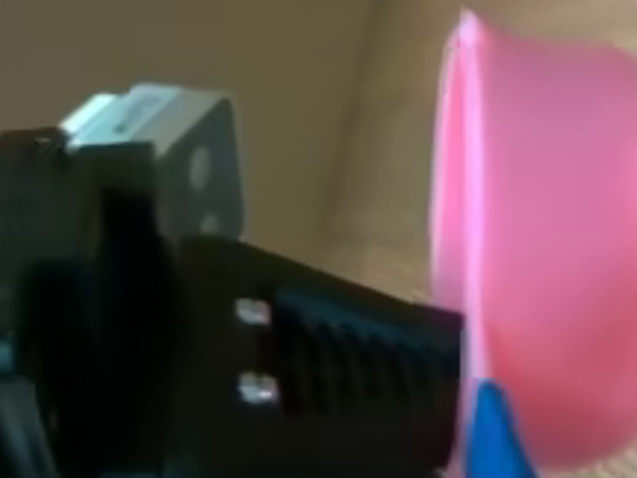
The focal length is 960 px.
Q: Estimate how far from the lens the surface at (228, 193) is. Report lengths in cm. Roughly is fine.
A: 25 centimeters
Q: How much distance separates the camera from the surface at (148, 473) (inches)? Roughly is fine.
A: 5 inches
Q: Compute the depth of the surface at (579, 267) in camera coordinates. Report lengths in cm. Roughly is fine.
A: 13 centimeters
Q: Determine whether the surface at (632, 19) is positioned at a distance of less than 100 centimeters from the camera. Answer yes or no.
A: Yes
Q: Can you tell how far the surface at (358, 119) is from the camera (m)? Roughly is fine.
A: 0.82 meters
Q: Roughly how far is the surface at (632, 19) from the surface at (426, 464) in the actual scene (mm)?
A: 348 millimeters
